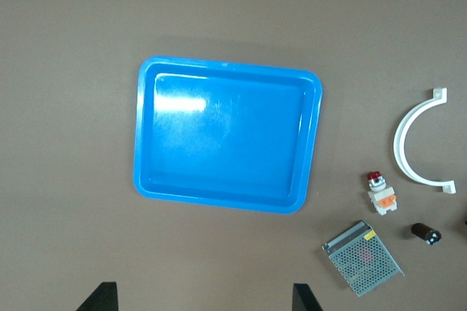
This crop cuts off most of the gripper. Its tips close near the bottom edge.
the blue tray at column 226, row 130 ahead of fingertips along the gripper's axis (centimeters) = 42.5
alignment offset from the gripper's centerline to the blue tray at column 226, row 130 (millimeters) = 16 to the right, 136 up
